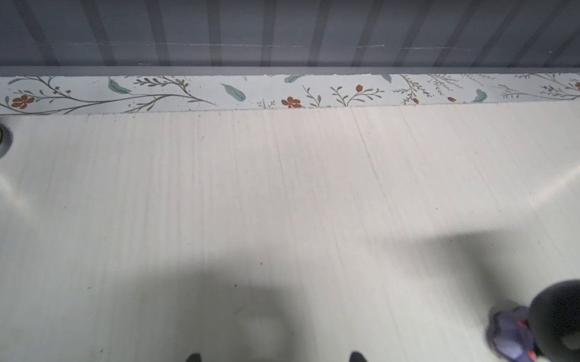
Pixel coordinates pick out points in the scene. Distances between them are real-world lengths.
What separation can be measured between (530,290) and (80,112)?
1.100ft

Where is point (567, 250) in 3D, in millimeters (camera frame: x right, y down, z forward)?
(151, 36, 166)

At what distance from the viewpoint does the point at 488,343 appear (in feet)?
0.429

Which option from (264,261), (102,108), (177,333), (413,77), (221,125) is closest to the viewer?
(177,333)

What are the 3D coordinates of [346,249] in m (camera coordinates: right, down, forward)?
(0.028, 0.032, 0.145)

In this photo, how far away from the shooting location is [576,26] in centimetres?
39.8

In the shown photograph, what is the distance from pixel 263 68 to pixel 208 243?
0.832 ft

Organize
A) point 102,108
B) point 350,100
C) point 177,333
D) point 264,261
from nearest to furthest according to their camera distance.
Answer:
point 177,333
point 264,261
point 102,108
point 350,100

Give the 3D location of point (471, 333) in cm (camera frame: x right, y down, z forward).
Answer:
(8.2, 6.5, 13.2)

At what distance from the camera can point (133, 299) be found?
0.383ft

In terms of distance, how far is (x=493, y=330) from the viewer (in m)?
0.134

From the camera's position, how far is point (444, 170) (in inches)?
7.27

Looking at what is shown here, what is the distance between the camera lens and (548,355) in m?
0.106

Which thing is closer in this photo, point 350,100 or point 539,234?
point 539,234

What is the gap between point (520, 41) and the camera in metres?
0.398

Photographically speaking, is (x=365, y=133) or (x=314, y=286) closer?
(x=314, y=286)

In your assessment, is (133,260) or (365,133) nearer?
(133,260)

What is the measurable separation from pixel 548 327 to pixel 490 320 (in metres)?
0.035

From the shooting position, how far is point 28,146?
14.9 cm

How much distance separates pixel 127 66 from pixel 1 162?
0.667ft

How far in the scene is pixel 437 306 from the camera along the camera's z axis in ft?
0.447

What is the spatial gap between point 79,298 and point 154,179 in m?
0.061

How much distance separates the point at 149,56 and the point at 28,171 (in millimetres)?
216
